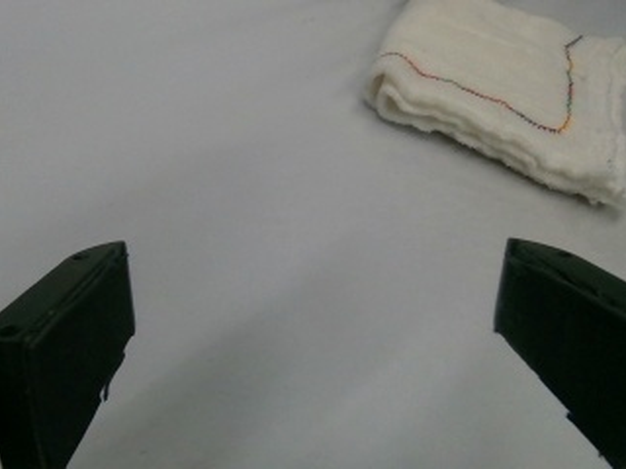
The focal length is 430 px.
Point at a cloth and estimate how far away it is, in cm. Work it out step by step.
Location: (509, 90)
Endpoints: (387, 32), (623, 128)
Span in the image = √((623 − 387)² + (128 − 32)²) = 255 px
True span ≈ 13.7 cm
Depth = focal length × true span ÷ span in the image = 430 × 13.7 ÷ 255 = 23.1 cm
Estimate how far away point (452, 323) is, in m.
0.16
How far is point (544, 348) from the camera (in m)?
0.08
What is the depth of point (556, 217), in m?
0.20
